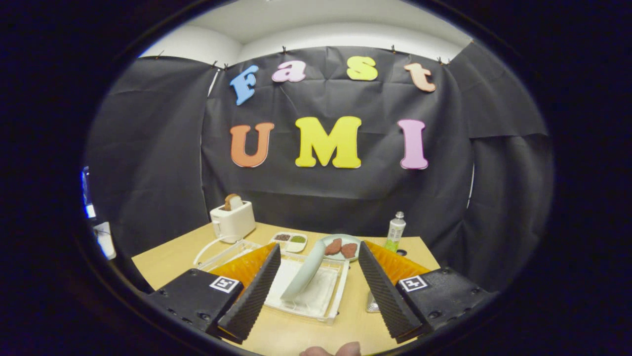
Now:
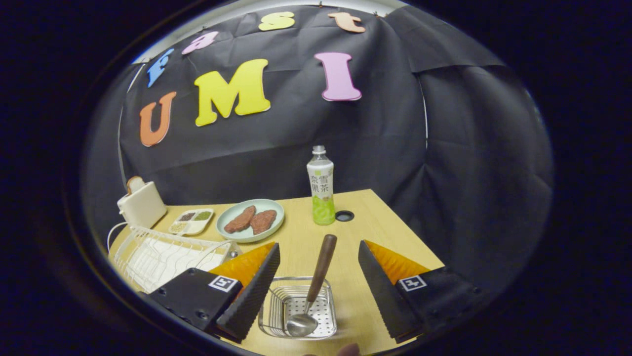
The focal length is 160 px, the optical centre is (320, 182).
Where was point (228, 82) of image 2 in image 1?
[328, 134]
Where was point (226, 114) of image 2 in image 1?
[324, 163]
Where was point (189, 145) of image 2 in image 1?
[286, 179]
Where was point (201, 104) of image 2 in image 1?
[302, 146]
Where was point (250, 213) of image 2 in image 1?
[338, 243]
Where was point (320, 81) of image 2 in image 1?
[400, 149]
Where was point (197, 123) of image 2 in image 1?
[297, 163]
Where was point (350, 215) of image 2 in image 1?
[404, 253]
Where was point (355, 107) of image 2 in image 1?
[421, 172]
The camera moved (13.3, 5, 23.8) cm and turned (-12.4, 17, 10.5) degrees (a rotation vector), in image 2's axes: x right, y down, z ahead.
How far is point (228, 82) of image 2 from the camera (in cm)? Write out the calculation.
Same point in image 1: (328, 134)
Lens distortion: too large to triangulate
Depth ≈ 43.1 cm
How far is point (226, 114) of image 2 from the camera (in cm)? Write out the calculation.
Same point in image 1: (324, 163)
Lens distortion: too large to triangulate
Depth ≈ 49.1 cm
